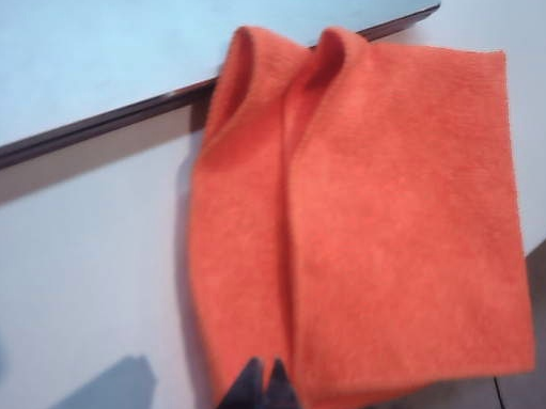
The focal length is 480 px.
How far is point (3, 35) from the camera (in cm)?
15.5
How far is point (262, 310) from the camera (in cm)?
17.9
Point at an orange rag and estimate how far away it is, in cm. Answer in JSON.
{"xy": [358, 257], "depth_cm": 19.2}
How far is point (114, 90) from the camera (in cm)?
16.7
